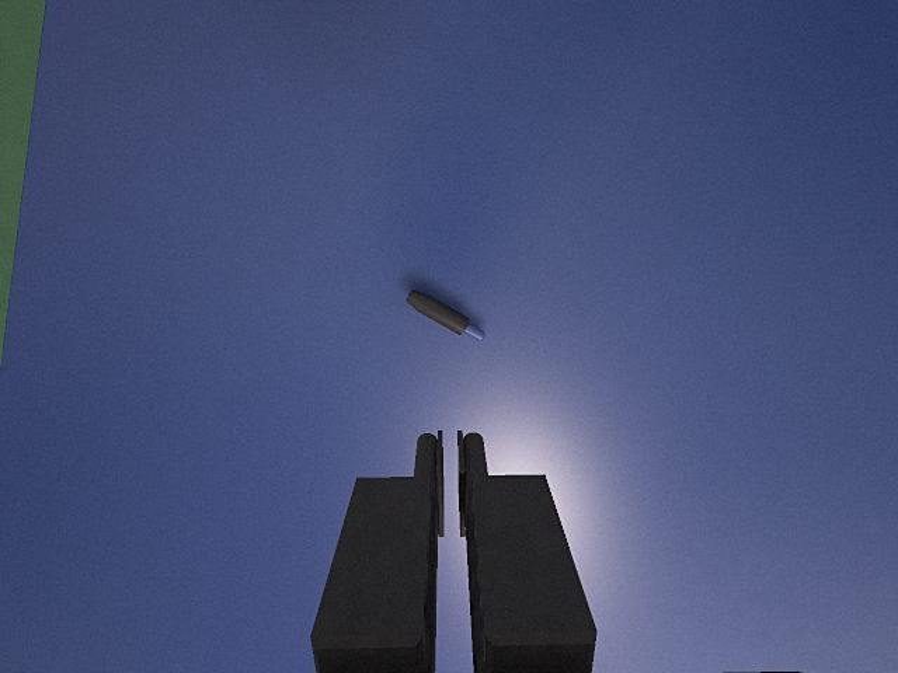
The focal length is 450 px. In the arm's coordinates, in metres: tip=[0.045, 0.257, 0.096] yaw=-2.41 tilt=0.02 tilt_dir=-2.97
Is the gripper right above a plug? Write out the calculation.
Plug: at (444, 314)
Spot straight below the gripper: (444, 329)
Offset right in the picture ≈ 0.000 m
Offset up in the picture ≈ 0.011 m
Picture right, in the arm's axes = (cos(yaw), sin(yaw)) = (cos(-2.41), sin(-2.41)) = (-0.744, -0.668)
Picture up, in the arm's axes = (-sin(yaw), cos(yaw)) = (0.668, -0.744)
Move = offset right × picture right + offset up × picture up = 0.000 × (-0.744, -0.668) + 0.011 × (0.668, -0.744) = (0.007, -0.008) m
New position = tip + move = (0.045, 0.257) + (0.007, -0.008) = (0.052, 0.249) m
Length of the move = √(0.007² + (-0.008)²) = 0.011 m
Lined up (within 0.02 m)? 0.011 < 0.02, so yes
